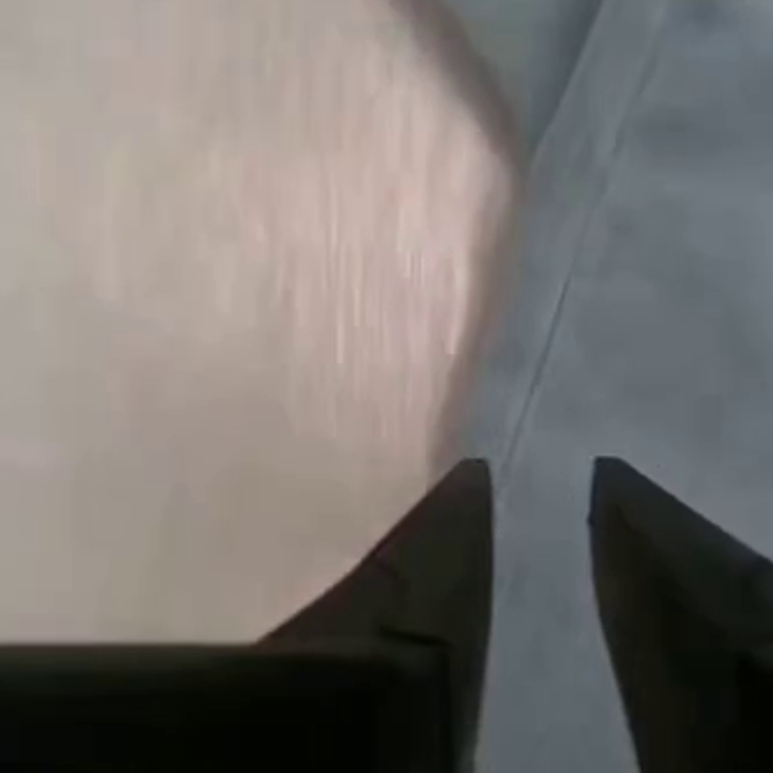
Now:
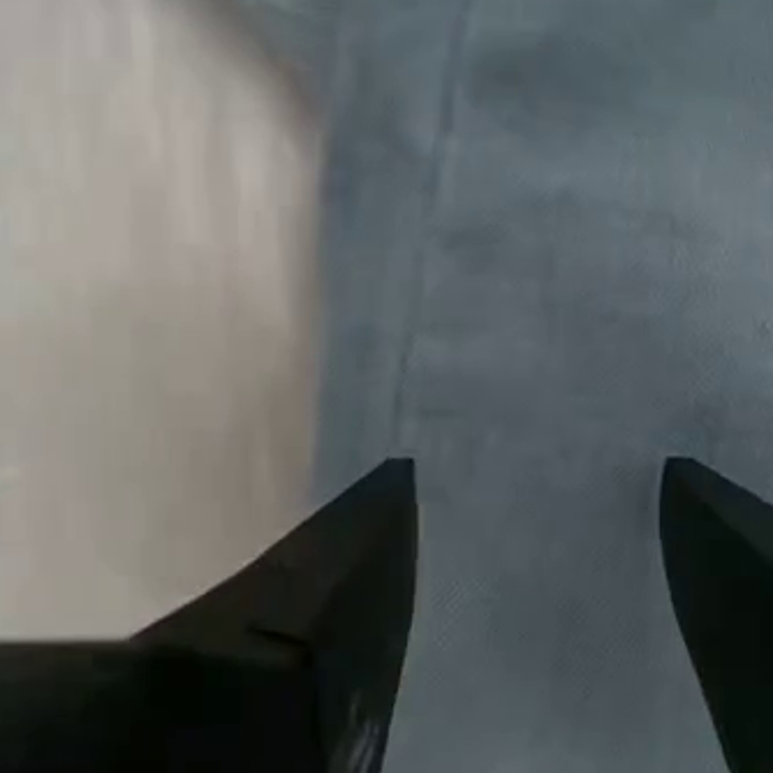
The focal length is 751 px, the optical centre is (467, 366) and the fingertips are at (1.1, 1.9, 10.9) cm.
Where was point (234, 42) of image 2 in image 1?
[458, 70]
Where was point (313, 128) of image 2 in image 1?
[513, 159]
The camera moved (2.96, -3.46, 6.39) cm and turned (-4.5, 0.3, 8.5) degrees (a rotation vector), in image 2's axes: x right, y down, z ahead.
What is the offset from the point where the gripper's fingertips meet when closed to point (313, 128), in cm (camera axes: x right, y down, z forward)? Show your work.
In image 1: (513, 159)
Lens distortion: small
With the camera's turn undone = (513, 159) rotated by (4.5, -0.3, -8.5) degrees = (474, 90)
Disparity in x = 474 − 313 = 161 px
Pixels from centre = 474 − 467 = 7 px
Depth = (focal length × move right − pixels from centre × move ahead) / disparity = (751 × 2.96 − 7 × 6.39) / 161 = (2222.96 − 44.73) / 161 = 2178.23 / 161 = 13.5 cm
Right of the camera = (x − centre x) × depth / focal length = (313 − 467) × 13.5 / 751 = -2.8 cm
Down from the camera = (y − centre y) × depth / focal length = (128 − 366) × 13.5 / 751 = -4.3 cm
From the fingertips = (right, down, depth) − fingertips = (-2.8, -4.3, 13.5) − (1.1, 1.9, 10.9) = (-3.9, -6.2, 2.6) cm
If I closed now, would that point be between the fingertips? no
